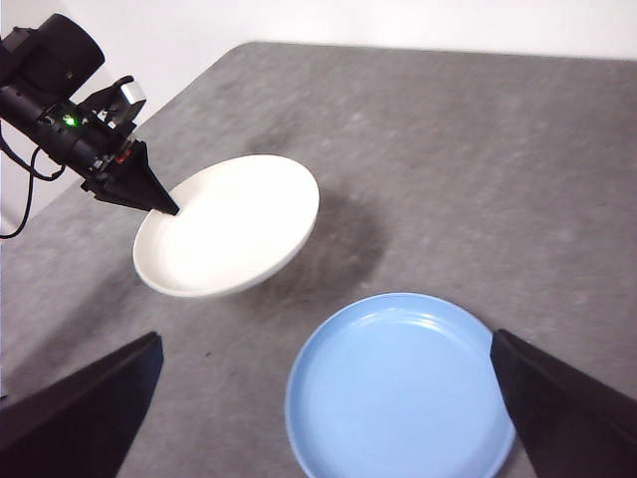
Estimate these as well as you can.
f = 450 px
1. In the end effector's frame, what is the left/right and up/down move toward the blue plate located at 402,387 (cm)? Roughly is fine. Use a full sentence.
The end effector points straight at the blue plate located at 402,387 after shifting 7 cm to the right and 20 cm down.
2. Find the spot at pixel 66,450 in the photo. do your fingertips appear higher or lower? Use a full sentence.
The fingertips are higher in the photo.
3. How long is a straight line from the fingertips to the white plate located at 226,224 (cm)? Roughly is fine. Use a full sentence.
The distance from the fingertips to the white plate located at 226,224 is 37 cm.
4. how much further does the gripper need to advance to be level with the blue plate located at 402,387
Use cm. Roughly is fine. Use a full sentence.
Ignoring sideways offset, the blue plate located at 402,387 is ahead of the fingertips along the gripper's pointing direction by 23 cm.
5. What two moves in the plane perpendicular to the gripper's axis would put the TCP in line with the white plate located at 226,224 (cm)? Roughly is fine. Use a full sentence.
Move the gripper 11 cm to the left and 9 cm down.
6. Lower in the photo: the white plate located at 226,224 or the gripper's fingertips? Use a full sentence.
In the photo, the gripper's fingertips appear lower than the white plate located at 226,224.
